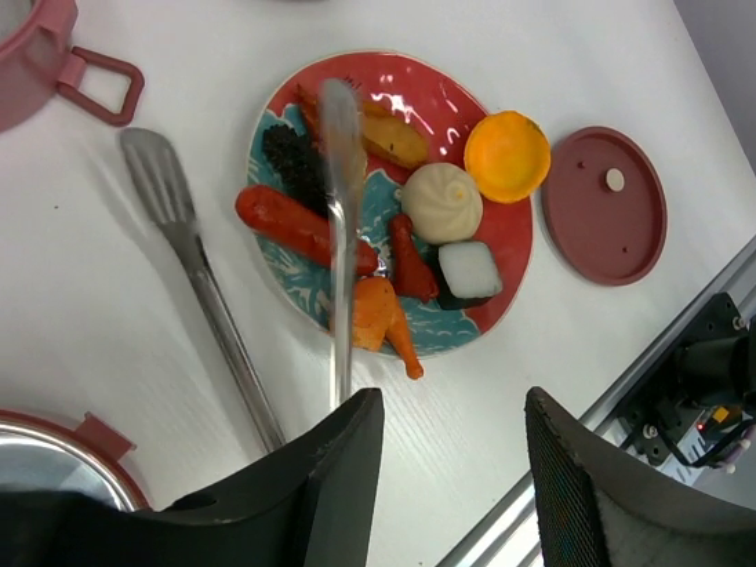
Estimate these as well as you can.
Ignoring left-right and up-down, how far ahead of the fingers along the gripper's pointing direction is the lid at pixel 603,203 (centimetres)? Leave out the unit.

32.5

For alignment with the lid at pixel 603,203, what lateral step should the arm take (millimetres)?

138 right

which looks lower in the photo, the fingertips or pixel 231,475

pixel 231,475

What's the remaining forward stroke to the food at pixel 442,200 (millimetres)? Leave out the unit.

218

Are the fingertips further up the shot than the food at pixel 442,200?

no

